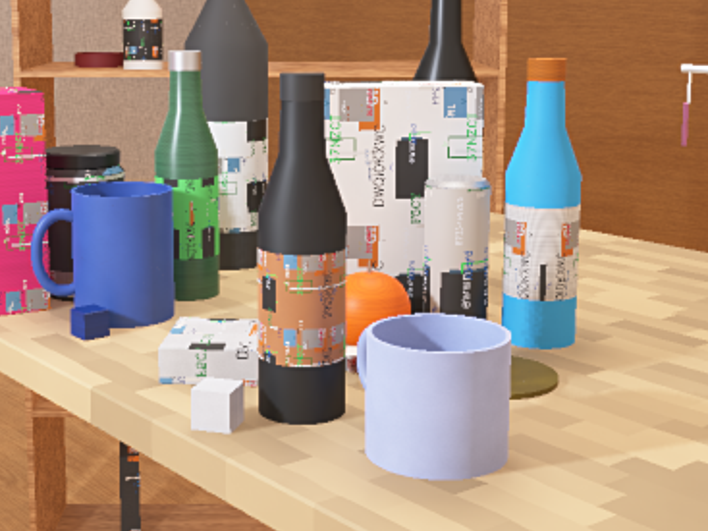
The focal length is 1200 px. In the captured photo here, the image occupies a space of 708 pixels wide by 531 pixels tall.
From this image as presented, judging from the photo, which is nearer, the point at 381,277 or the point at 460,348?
the point at 460,348

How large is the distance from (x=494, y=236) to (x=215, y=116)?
0.400 meters

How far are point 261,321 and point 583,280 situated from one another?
0.508m

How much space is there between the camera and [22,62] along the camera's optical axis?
2.027 metres

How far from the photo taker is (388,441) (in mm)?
731

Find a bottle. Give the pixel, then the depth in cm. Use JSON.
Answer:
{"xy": [543, 219], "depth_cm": 96.7}

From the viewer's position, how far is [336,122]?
3.272 feet

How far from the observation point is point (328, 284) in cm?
79.4

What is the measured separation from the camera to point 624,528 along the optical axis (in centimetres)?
66.5

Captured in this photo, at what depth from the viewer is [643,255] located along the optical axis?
134.6 centimetres

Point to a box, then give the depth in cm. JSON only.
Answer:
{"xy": [211, 352], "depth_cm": 87.9}

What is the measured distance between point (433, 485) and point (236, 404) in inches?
6.00

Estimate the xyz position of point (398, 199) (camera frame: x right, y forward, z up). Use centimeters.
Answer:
(3.7, 102.1, 5.6)

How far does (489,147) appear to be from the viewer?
2.168m

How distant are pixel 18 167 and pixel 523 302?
45.1cm

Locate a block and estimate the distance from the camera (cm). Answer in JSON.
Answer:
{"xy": [217, 404], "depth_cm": 78.7}

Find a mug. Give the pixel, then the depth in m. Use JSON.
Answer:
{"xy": [116, 251], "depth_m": 1.015}

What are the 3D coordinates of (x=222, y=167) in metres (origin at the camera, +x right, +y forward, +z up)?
(-0.134, 1.227, 0.101)

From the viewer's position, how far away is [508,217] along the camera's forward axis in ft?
3.237
